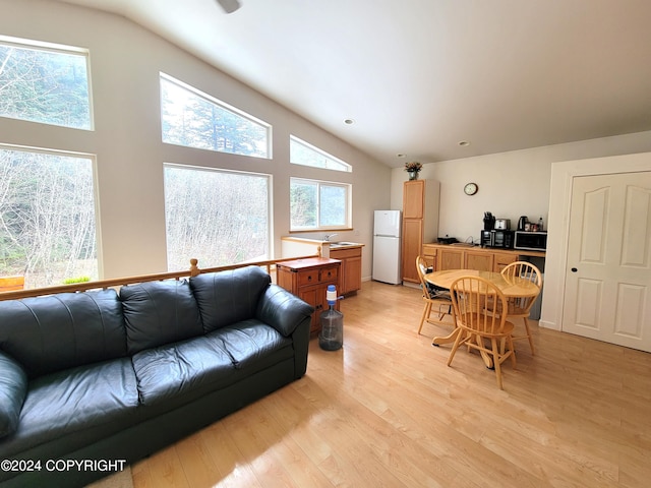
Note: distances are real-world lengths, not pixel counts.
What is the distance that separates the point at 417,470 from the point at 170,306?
80.5 inches

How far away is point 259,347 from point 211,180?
2.62 metres

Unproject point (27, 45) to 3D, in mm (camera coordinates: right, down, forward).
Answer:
(-2870, -1918, 2631)

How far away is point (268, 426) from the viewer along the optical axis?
188 cm

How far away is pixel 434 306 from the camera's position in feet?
14.1

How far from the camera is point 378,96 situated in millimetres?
3568

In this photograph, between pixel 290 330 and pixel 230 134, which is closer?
pixel 290 330

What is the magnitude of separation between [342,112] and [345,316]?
3.05 m

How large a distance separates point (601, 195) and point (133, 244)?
5365 mm

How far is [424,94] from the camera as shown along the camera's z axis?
3361 mm

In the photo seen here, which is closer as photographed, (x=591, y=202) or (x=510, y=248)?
(x=591, y=202)

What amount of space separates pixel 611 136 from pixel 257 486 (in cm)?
553

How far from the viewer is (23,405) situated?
1.42m

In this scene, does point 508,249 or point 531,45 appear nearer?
point 531,45

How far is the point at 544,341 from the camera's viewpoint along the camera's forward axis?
3143 mm

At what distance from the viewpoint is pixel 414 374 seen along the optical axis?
2488 mm

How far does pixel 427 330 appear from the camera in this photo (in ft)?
11.1

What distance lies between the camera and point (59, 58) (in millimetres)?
2768

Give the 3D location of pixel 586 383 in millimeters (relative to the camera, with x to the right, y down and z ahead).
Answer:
(2257, 1210, 2359)

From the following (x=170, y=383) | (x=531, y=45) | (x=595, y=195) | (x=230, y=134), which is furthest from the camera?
(x=230, y=134)

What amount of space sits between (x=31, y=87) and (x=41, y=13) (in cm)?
70

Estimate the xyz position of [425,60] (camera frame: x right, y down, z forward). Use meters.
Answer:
(1.03, -1.89, 2.81)

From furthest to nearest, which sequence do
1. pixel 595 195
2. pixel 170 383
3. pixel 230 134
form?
pixel 230 134 → pixel 595 195 → pixel 170 383
